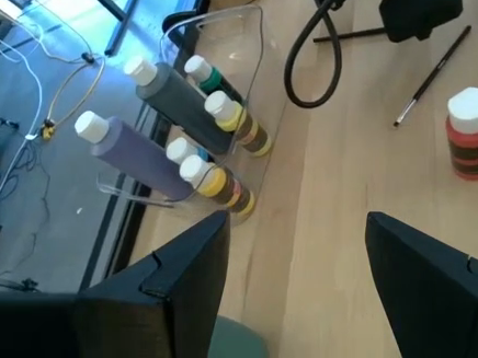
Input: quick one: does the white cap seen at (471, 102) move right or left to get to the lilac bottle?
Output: Left.
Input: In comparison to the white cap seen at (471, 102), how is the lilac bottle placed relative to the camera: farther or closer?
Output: Farther.
